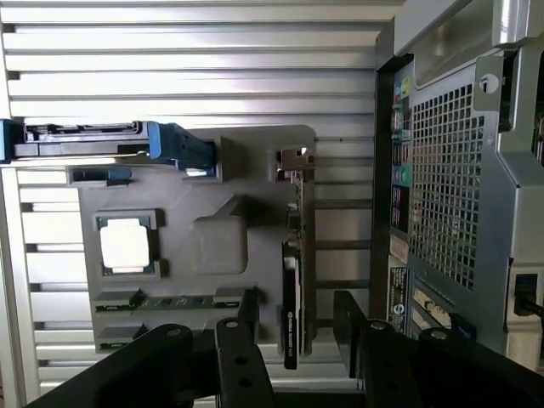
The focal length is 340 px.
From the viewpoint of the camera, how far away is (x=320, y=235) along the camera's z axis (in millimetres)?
320

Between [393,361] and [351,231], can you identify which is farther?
[351,231]

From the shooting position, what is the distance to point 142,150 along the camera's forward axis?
15.5cm

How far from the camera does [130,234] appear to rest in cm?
29.7

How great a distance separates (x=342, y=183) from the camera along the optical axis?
31.4 cm

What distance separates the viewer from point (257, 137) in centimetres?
30.3

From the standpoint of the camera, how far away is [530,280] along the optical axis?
0.150 meters

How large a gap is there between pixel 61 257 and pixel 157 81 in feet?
0.633

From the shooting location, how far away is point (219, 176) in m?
0.267

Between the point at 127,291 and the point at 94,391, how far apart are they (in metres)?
0.263

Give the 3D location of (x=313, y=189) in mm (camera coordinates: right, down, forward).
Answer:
(39, -17, 310)

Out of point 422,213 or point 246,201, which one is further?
point 246,201

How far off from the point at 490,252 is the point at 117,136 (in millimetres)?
187

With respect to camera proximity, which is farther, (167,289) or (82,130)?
(167,289)

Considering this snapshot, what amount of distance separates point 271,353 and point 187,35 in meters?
0.311

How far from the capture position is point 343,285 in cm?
32.6

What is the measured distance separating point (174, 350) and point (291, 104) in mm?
256

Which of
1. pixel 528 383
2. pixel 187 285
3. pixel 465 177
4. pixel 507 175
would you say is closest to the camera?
pixel 528 383

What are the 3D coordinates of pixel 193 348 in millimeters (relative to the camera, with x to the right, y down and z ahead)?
(-23, 41, 98)

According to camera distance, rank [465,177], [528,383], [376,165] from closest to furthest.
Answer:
[528,383] → [465,177] → [376,165]

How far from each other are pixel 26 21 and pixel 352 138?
314 millimetres

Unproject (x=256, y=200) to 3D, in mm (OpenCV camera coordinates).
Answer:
(-14, -7, 309)

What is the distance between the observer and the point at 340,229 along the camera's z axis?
0.319 meters
